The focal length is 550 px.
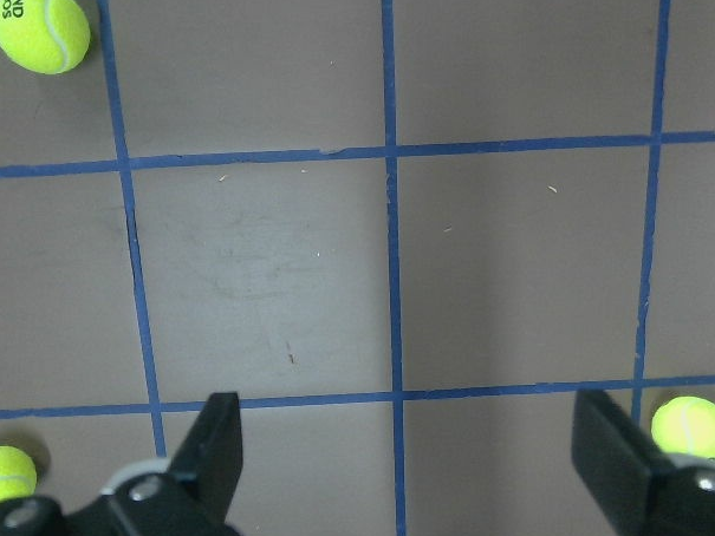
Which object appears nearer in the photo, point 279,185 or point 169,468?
point 169,468

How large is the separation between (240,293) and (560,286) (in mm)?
301

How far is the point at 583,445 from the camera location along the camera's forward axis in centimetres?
13.7

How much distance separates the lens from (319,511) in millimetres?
571

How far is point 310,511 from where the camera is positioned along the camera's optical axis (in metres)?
0.571

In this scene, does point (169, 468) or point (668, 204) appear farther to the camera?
point (668, 204)

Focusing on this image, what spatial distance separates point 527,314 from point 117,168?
399mm

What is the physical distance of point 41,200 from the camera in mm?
498

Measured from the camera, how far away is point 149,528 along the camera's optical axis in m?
0.088

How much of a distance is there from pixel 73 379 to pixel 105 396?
0.034 m

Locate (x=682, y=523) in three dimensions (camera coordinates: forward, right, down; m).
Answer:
(0.085, 0.051, 0.040)

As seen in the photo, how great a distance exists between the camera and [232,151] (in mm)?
490

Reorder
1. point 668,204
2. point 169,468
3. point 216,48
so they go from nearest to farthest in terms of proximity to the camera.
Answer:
1. point 169,468
2. point 216,48
3. point 668,204

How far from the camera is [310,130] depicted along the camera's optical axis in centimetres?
48.6

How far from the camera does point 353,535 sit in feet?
1.895

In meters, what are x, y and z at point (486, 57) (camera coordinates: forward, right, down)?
(0.473, 0.111, -0.182)

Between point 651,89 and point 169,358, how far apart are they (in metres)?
0.505

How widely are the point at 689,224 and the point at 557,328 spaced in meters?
0.154

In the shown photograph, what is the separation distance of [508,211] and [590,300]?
119mm

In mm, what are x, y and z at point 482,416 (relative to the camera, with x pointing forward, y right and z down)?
(549, 125, 148)

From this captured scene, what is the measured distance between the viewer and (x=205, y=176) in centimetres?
49.5

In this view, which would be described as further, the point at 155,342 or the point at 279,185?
the point at 155,342

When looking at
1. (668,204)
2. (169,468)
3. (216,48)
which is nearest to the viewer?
(169,468)
